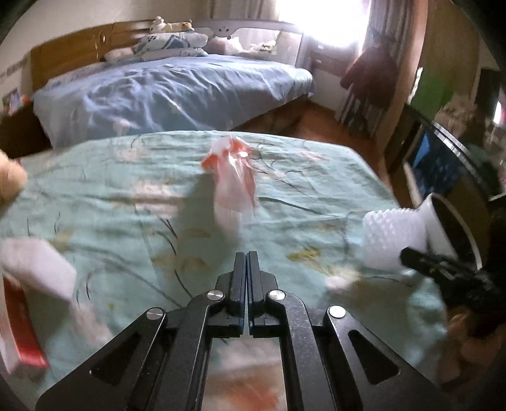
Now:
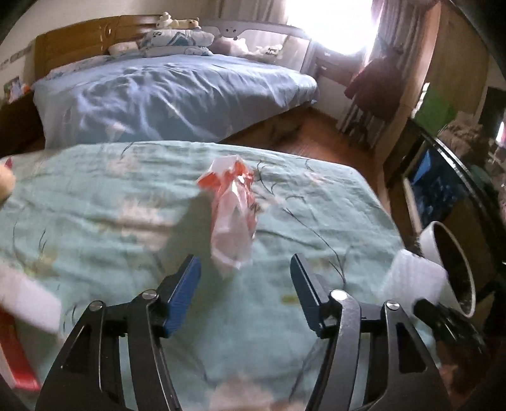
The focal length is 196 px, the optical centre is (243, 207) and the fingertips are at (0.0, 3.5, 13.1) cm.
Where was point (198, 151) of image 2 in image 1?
[202, 138]
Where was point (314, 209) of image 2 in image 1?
[312, 181]
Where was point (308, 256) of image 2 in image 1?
[310, 220]
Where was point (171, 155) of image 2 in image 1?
[177, 142]
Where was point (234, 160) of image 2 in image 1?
[229, 138]
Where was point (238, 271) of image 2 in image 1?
[243, 231]
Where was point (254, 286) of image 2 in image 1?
[260, 245]
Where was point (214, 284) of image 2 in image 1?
[223, 244]
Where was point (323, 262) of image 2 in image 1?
[324, 225]
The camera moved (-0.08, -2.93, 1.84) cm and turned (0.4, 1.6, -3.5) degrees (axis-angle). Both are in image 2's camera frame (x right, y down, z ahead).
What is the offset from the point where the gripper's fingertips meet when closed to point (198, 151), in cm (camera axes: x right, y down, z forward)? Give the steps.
Same point in image 1: (202, 138)
Lens distortion: too large to triangulate
Depth by eye ≈ 25.4 cm
Right of the camera ≈ -6.1 cm
Down from the camera ≈ -7.6 cm
Offset = (right, down, depth) - fingertips = (-6.1, -7.6, 25.4) - (0.0, 3.5, 13.1) = (-6.1, -11.1, 12.3) cm
Would closing now pinch that exact spot? no
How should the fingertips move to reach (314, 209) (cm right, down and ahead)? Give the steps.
Same point in image 1: (312, 181)
Lens distortion: too large to triangulate
Depth by eye ≈ 22.3 cm
Right of the camera ≈ 8.4 cm
Down from the camera ≈ 0.2 cm
Offset = (right, down, depth) - fingertips = (8.4, 0.2, 22.3) - (0.0, 3.5, 13.1) = (8.4, -3.3, 9.2) cm
Would closing now pinch that exact spot? no
